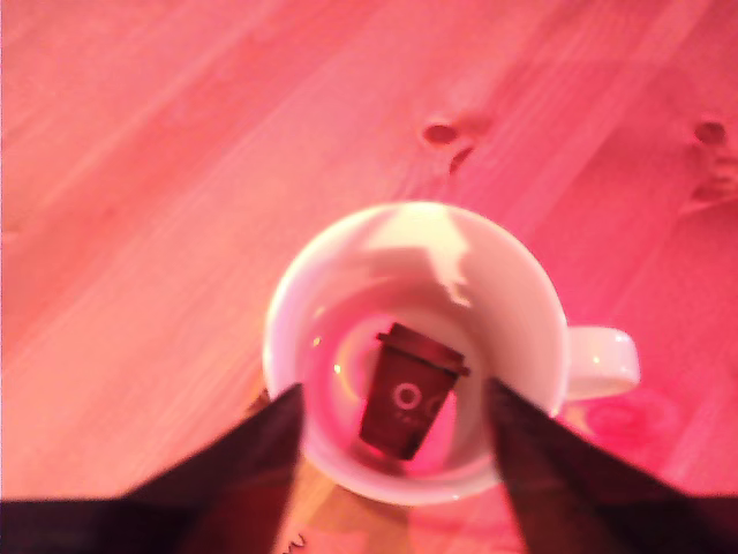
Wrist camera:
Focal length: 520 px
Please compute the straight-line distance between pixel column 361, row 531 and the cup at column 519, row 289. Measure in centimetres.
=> approximately 11cm
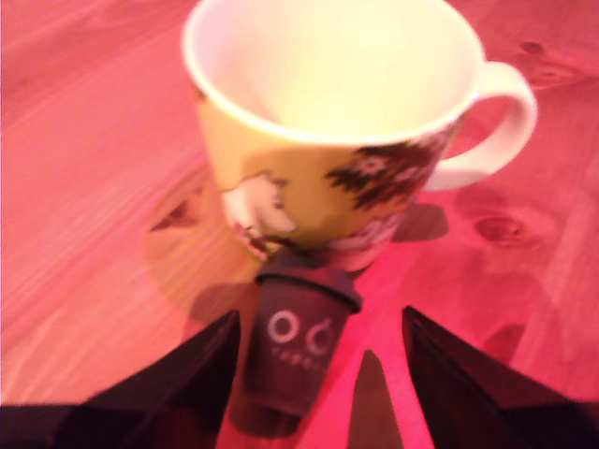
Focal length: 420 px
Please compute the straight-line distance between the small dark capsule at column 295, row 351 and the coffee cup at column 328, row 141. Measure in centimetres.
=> approximately 6cm
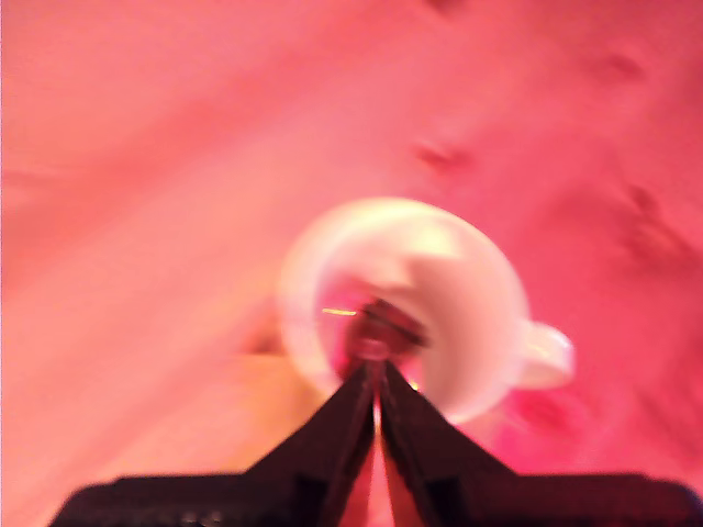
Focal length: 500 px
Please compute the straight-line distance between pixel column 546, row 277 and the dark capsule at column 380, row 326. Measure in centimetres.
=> approximately 11cm
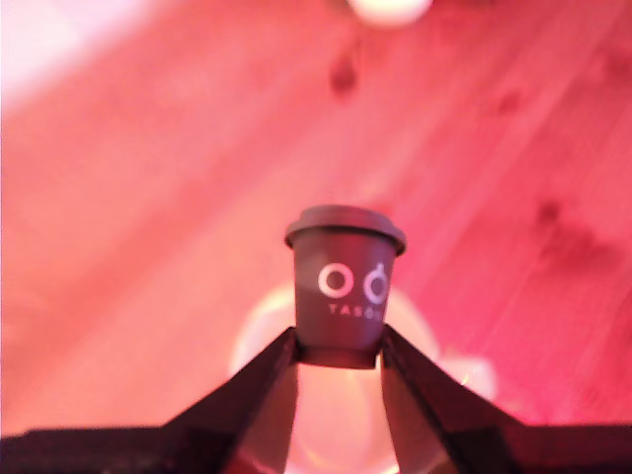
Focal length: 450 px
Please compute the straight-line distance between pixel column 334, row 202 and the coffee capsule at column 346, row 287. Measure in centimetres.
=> approximately 21cm
